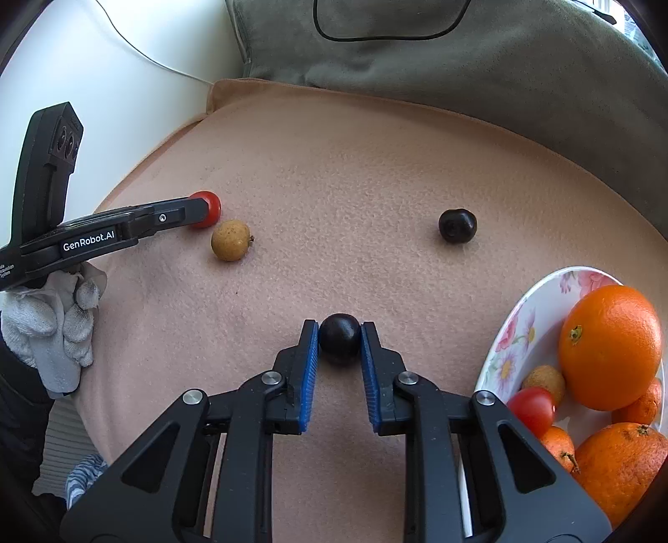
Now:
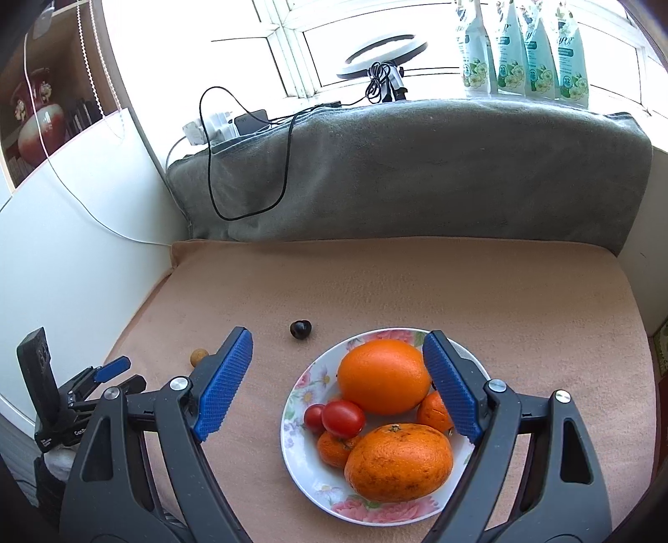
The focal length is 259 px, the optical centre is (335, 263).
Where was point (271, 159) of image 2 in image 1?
out of view
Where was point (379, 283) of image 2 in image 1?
[551, 202]
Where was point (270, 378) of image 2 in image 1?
[394, 308]
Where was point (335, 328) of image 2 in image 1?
[506, 243]
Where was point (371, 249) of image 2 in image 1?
[533, 155]
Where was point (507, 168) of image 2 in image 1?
out of view
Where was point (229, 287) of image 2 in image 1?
[302, 138]
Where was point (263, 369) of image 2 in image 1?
[376, 286]
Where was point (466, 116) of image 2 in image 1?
out of view
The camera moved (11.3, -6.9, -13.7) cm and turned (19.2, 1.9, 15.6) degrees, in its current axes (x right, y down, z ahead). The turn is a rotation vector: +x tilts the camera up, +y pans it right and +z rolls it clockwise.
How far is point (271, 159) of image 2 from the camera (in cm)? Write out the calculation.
Match in image 1: out of view, so can't triangulate
Depth by eye ≈ 33.0 cm
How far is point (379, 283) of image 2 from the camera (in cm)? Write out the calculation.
Match in image 1: (551, 202)
Lens distortion: too large to triangulate
Depth by eye ≈ 32.1 cm
